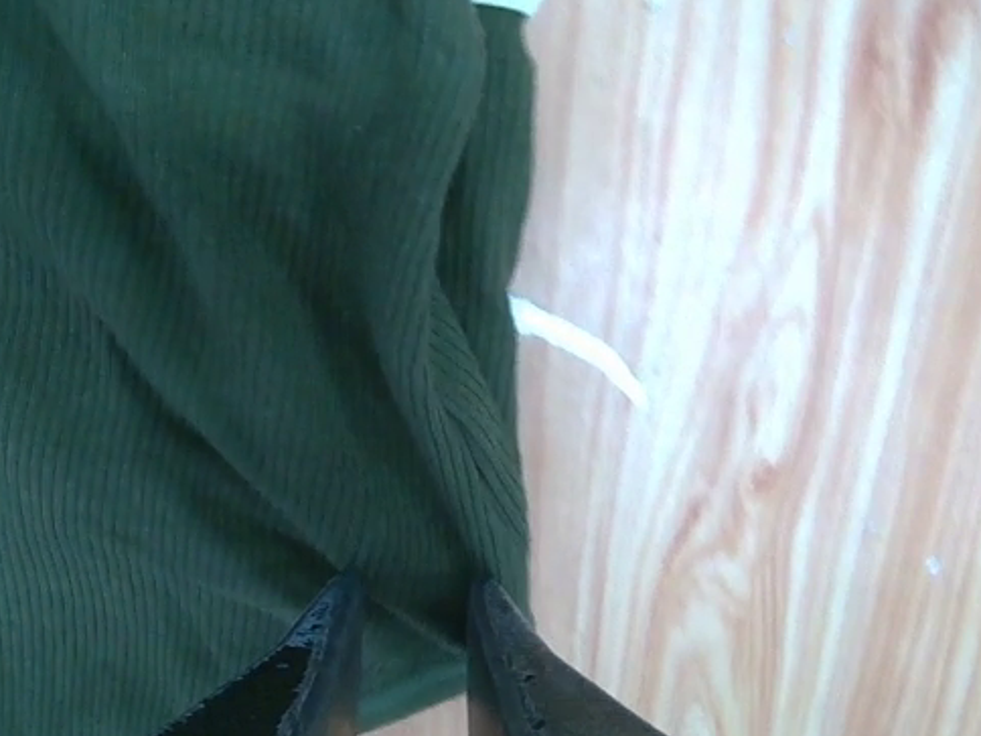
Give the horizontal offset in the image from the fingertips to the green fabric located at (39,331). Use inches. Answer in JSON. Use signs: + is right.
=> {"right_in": -2.3}
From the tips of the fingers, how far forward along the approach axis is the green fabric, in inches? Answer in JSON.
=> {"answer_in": 1.0}
